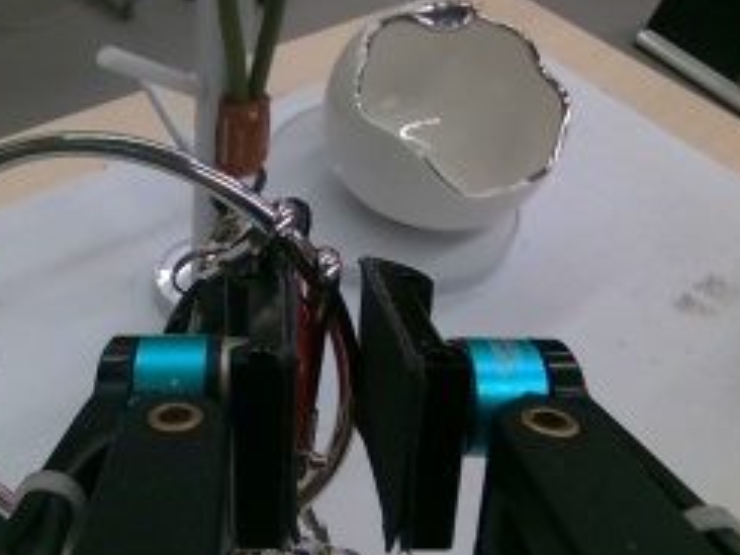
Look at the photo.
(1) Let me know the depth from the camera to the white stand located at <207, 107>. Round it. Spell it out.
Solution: ten inches
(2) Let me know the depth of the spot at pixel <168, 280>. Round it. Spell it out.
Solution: thirteen inches
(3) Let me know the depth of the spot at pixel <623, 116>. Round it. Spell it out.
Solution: twenty-two inches
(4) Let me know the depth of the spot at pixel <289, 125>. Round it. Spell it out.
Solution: eighteen inches
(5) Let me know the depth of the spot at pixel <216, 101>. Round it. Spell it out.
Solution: ten inches
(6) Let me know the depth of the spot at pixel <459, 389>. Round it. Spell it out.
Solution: three inches
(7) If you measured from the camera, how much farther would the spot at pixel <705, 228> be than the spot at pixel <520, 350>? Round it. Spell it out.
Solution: sixteen inches
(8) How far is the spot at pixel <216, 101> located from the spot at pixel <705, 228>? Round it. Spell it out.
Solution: fifteen inches
